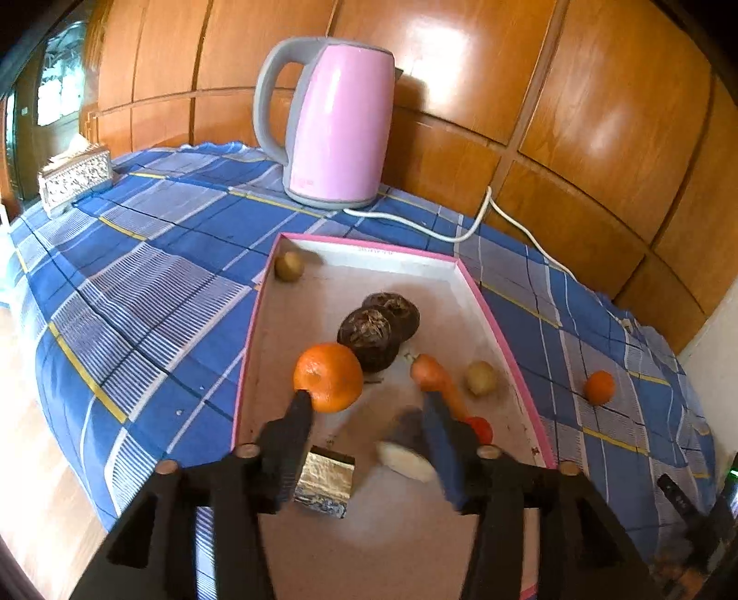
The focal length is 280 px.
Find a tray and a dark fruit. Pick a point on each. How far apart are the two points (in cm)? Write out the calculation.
Tray: at (401, 542), depth: about 12.0 cm
Dark fruit: at (365, 332), depth: about 18.4 cm
Offset across the image: about 11.6 cm
Depth offset = 18.4 - 12.0 = 6.4 cm
Total distance = sqrt(offset across the image^2 + depth offset^2) = sqrt(11.6^2 + 6.4^2) = 13.2 cm
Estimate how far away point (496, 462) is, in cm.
6.9
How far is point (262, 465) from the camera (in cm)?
6.9
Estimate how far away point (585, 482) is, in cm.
5.2
